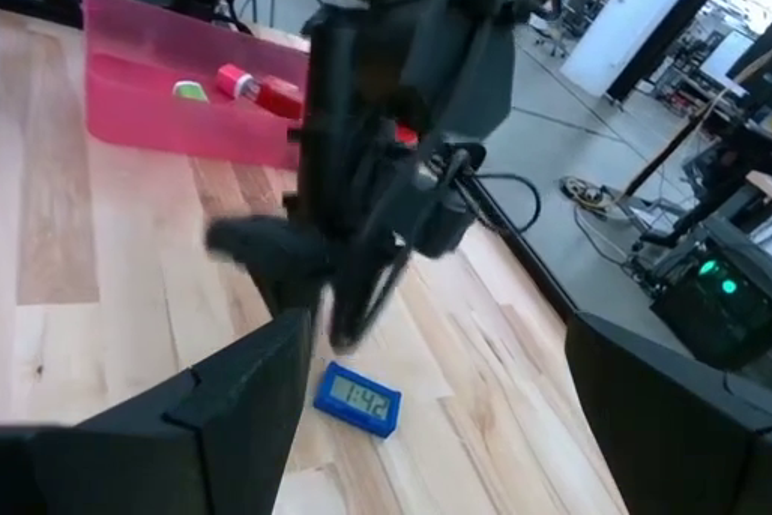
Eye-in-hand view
Assuming the axes x right, y down, z forward, what is the location of the blue rectangular plastic clock in m relative to the camera?
-0.030, 0.112, 0.356
